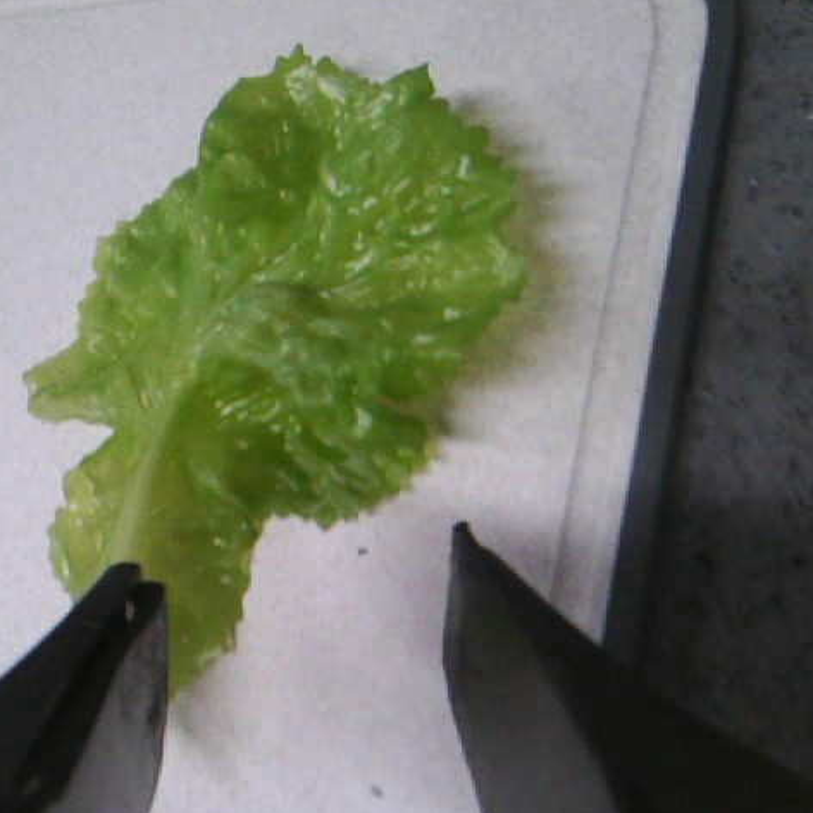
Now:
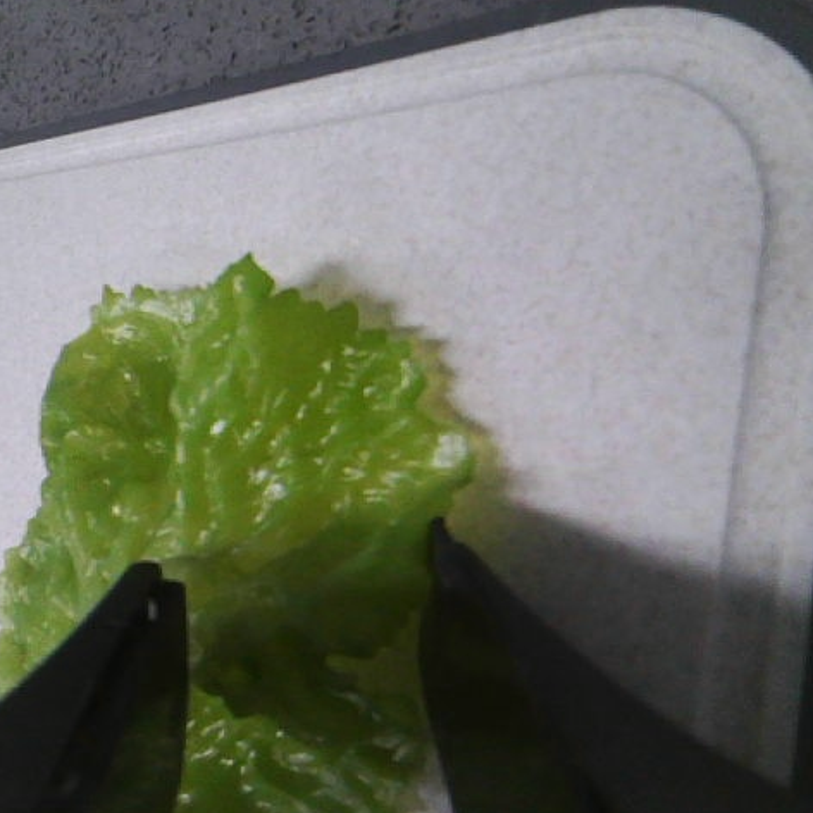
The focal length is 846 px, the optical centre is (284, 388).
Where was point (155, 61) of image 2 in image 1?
out of view
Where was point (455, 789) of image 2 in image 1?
on the gripper
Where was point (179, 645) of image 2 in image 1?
on the gripper
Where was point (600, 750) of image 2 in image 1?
on the gripper
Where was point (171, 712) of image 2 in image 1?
on the gripper
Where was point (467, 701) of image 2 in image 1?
on the gripper
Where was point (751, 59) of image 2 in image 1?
out of view
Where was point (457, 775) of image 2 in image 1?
on the gripper
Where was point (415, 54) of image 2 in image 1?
out of view
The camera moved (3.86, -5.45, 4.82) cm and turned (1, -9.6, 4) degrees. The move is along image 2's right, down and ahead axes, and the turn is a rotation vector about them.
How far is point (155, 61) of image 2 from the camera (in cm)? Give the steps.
In image 1: out of view, so can't triangulate
Depth: about 22.3 cm
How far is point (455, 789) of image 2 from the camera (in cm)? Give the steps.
In image 1: it moves with the camera, so can't triangulate
Depth: about 10.1 cm
